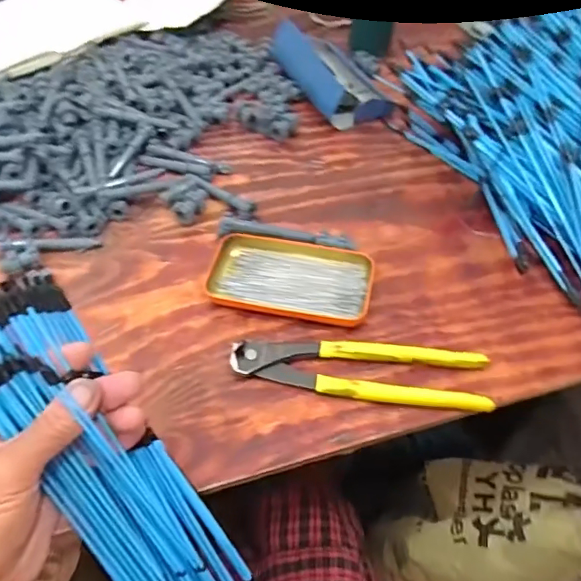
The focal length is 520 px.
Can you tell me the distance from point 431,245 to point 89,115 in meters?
0.422

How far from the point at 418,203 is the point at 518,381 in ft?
0.696

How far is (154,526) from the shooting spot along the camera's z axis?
350 mm

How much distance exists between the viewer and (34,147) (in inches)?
22.09

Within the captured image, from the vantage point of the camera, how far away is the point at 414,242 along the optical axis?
0.511 meters

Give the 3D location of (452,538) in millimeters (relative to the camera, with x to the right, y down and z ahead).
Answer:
(213, 325, 679)

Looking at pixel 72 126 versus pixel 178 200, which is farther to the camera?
pixel 72 126

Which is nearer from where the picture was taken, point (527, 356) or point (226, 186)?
point (527, 356)

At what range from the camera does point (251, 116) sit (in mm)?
619

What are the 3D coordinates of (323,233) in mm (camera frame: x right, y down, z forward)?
(31, -55, 500)

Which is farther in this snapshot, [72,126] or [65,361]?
[72,126]

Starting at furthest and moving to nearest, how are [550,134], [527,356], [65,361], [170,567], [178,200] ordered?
[178,200] → [550,134] → [527,356] → [170,567] → [65,361]

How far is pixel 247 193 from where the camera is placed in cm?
55.4

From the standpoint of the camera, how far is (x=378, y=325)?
1.483 feet

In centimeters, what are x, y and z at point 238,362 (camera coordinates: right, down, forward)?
(-4.2, 5.8, 41.6)

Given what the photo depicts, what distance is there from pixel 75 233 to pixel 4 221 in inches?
3.15

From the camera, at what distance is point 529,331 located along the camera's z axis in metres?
0.443

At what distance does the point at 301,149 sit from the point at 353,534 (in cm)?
44.2

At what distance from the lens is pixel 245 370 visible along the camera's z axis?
0.414m

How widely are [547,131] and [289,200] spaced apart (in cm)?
25.3

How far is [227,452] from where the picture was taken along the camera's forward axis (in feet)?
1.275

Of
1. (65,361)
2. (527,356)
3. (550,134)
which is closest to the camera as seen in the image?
(65,361)

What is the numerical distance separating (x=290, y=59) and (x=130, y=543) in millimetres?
577
